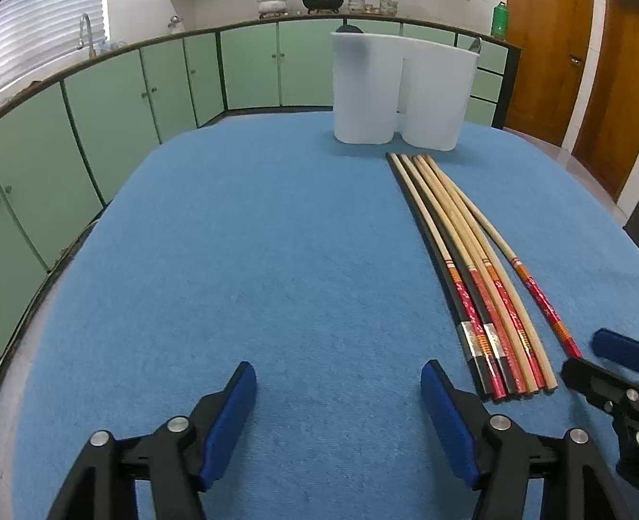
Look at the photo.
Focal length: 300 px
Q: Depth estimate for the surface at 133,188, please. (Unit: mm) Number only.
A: 261
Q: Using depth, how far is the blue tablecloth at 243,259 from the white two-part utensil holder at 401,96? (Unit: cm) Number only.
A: 22.3
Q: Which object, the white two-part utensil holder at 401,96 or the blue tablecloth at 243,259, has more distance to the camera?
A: white two-part utensil holder
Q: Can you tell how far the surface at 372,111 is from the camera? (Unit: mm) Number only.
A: 264
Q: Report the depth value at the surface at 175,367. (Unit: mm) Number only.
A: 125
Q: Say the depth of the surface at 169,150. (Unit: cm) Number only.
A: 32.7
